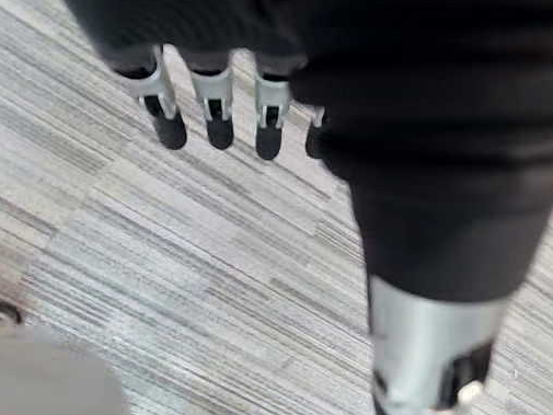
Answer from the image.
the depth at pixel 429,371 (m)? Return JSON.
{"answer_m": 0.069}
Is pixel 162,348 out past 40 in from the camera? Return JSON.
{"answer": false}
